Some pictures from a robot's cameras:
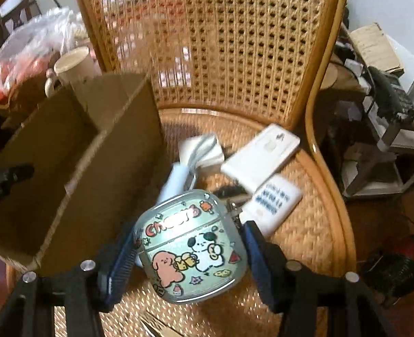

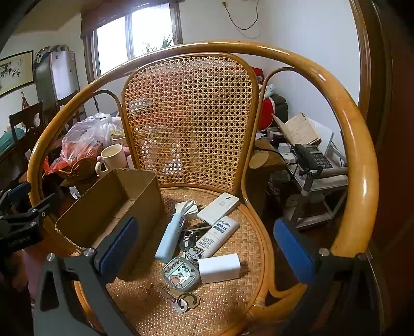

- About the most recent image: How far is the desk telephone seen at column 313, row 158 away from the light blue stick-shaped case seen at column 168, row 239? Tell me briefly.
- About 66.7 cm apart.
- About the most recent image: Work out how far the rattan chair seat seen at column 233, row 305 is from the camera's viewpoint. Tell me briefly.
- Depth: 18.6 cm.
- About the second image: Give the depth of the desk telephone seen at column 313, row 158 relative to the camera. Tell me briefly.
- 59.8 cm, roughly.
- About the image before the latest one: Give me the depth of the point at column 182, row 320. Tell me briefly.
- Close to 15.4 cm.
